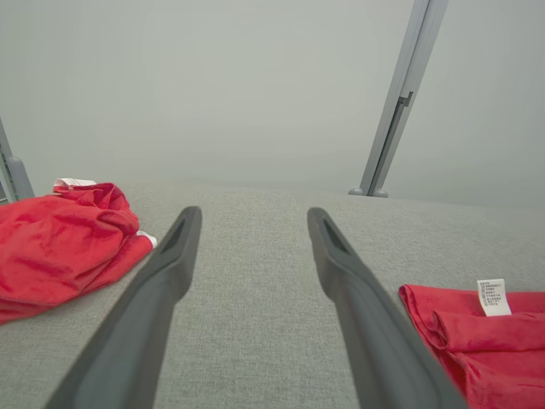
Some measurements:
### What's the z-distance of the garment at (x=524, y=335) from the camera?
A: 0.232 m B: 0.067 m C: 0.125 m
A

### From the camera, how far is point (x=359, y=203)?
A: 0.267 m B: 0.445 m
B

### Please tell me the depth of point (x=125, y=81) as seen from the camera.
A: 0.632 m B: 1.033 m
A

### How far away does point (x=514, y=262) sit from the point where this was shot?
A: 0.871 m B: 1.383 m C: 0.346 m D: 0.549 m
C

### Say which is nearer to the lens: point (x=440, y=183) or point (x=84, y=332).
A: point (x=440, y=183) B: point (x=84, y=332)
B

